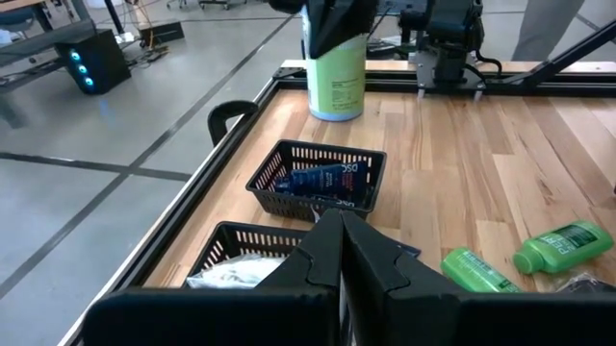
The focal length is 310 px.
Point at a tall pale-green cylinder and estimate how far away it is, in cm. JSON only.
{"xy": [337, 71], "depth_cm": 52.4}
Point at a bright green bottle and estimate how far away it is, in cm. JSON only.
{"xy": [565, 246], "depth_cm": 30.9}
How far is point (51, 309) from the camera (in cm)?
129.3
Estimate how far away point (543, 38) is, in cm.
182.9
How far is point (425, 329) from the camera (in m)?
0.044
